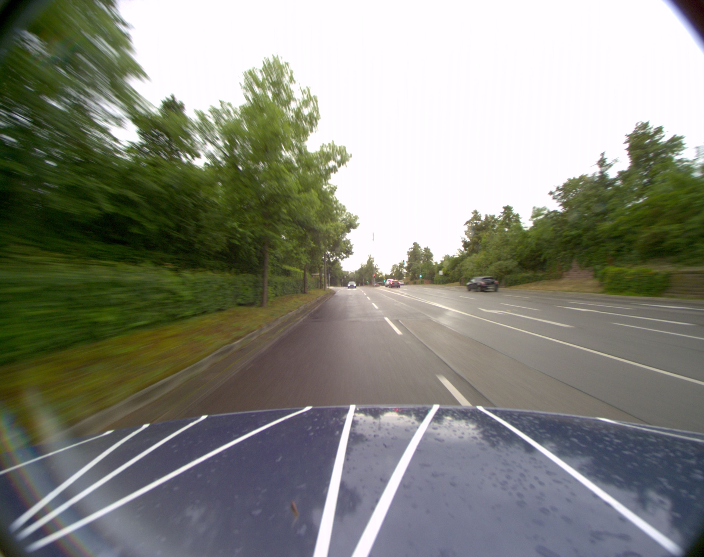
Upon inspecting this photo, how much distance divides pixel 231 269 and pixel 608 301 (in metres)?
20.9

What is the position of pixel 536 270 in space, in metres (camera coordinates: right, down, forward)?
(18.07, -1.07, 24.43)

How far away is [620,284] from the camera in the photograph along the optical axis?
45.9 ft

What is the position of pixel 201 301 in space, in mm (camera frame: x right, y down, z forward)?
(-4069, 531, 6637)

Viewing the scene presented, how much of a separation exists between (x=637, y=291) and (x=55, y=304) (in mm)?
21267

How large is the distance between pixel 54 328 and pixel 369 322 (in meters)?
7.58

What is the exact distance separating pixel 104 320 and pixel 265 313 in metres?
5.69

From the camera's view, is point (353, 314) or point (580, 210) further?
point (580, 210)

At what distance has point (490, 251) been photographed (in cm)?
3434

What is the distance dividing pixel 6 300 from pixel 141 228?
7.94 metres

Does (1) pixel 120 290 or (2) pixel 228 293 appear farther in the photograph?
(2) pixel 228 293

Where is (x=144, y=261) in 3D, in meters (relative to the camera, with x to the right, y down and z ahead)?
(-7.94, -0.75, 9.40)

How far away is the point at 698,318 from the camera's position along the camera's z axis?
7491 millimetres

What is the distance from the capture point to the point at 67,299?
344cm

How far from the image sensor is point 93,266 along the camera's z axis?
744 centimetres

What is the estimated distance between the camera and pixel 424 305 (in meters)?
13.5

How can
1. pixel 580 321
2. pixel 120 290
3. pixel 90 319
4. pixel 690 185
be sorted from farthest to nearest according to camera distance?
pixel 690 185, pixel 580 321, pixel 120 290, pixel 90 319

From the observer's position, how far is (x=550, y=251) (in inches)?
887

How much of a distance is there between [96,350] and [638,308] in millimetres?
16338

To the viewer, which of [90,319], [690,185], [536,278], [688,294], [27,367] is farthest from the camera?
[536,278]

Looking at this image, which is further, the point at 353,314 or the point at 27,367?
the point at 353,314

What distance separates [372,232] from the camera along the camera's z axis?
65.9m

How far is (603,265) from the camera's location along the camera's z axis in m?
17.7
